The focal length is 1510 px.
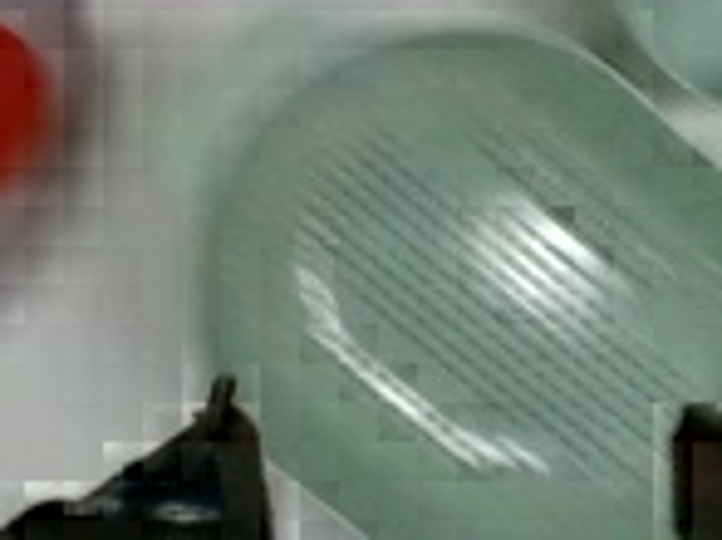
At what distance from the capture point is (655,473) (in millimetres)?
556

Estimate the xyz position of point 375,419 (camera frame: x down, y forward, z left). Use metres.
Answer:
(0.054, 0.555, -0.005)

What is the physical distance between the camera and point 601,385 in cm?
55.7

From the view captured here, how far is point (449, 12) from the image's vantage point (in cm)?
58.0

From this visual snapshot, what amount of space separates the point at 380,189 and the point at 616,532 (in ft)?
0.485

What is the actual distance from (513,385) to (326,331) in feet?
0.227

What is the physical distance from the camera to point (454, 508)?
1.830 feet

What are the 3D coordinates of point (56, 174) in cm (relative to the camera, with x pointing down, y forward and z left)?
(-3.6, 56.2, 11.4)

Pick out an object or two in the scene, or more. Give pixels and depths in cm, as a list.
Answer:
- strainer (532, 321): 55.6 cm

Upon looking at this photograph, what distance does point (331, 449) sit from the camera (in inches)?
21.80

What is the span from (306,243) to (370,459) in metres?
0.081

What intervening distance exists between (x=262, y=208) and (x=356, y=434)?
8.9cm

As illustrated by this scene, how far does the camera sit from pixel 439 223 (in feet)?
1.815

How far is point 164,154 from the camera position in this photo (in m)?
0.568

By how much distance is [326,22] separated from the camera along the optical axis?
57.3 cm
